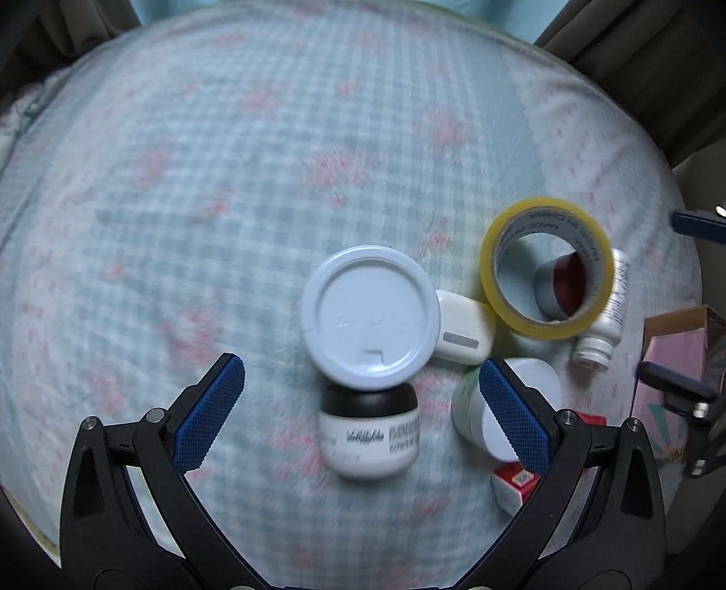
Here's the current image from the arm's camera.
Question: Would you say point (147, 238) is behind point (215, 108), depth-wise, from the camera's view? Yes or no?
Answer: No

Question: Determine the distance from point (443, 291) to point (266, 261).
Answer: 11.8 cm

Question: Measure the straight-line distance from point (300, 271) to point (323, 302).
Answer: 5.5 cm

Question: Could you check if point (443, 291) is closer to the camera than 33 cm? Yes or no?
Answer: Yes

Question: Let me know the depth of point (125, 326).
Answer: 15.2 cm

Question: How far does point (323, 302) lie from the point of view of this shot?
Answer: 13.0 cm

